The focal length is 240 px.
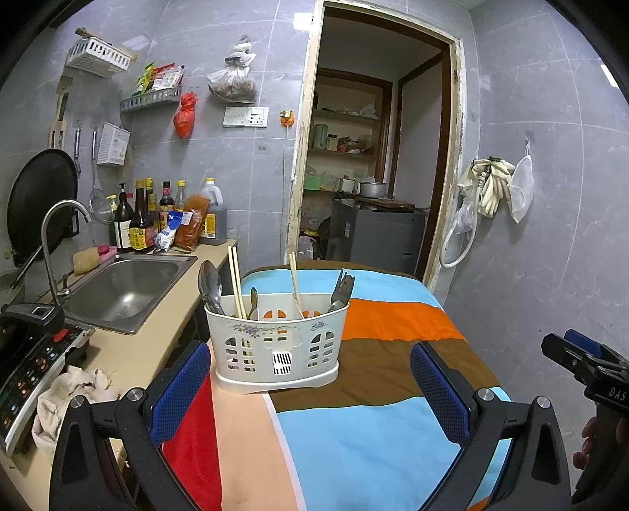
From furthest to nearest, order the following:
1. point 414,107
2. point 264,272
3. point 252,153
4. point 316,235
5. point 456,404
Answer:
1. point 316,235
2. point 414,107
3. point 252,153
4. point 264,272
5. point 456,404

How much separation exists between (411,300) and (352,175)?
1893 mm

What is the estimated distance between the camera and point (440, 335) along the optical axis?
0.482 metres

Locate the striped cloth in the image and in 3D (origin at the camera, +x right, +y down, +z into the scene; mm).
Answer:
[377,416], at (90, 193, 276)

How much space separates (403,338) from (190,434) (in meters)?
0.419

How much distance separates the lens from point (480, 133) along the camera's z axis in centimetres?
81.5

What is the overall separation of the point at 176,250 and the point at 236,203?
0.305m

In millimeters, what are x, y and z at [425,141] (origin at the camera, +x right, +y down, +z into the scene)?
(813, -935, 1383)

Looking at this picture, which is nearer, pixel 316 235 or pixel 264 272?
pixel 264 272

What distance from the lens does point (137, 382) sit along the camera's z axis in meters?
0.270

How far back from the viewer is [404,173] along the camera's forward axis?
5.745ft

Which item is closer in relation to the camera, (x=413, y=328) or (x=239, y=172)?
(x=413, y=328)

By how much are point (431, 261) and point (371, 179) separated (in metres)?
1.218

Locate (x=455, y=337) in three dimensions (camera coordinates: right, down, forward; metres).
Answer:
(0.336, 0.149, 0.474)

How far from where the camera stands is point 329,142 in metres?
2.019

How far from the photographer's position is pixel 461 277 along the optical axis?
1046 mm

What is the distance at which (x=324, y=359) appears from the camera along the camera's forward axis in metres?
0.326

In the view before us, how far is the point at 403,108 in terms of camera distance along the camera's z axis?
164.9 centimetres
